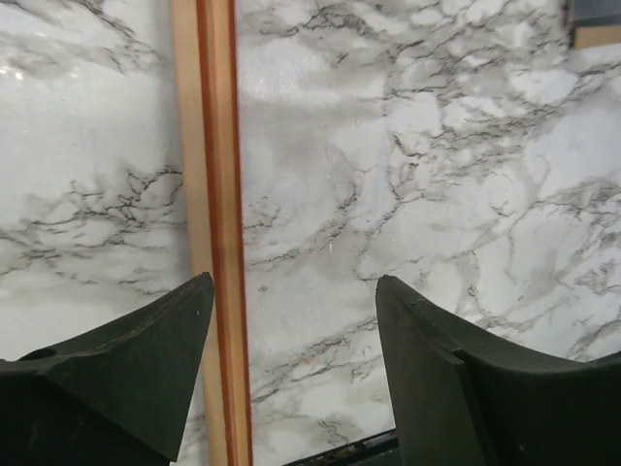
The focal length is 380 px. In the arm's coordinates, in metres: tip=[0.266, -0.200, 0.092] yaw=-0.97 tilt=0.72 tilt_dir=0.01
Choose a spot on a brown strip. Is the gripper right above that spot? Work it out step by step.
Brown strip: at (204, 44)
Where the gripper would land: (243, 235)
Gap right in the picture ≈ -0.015 m
Gap up in the picture ≈ 0.097 m
Picture right, in the arm's axes = (cos(yaw), sin(yaw)) = (cos(-0.97), sin(-0.97)) = (0.565, -0.825)
Picture up, in the arm's axes = (-sin(yaw), cos(yaw)) = (0.825, 0.565)
Move = gap right × picture right + gap up × picture up = -0.015 × (0.565, -0.825) + 0.097 × (0.825, 0.565) = (0.072, 0.067) m
Goal = tip + move = (0.266, -0.200) + (0.072, 0.067) = (0.338, -0.133) m
Length of the move = √(0.072² + 0.067²) = 0.098 m
Lined up (within 0.02 m)? 0.098 ≥ 0.02, so no
